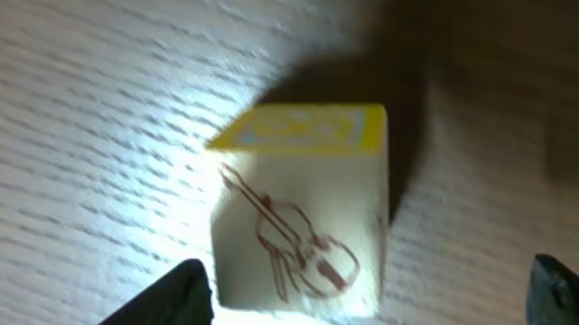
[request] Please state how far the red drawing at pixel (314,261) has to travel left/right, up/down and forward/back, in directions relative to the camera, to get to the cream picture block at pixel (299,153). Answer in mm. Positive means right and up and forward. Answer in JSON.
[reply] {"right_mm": -2, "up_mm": 18, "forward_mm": -2}
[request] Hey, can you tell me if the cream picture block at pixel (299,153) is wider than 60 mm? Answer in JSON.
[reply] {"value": false}
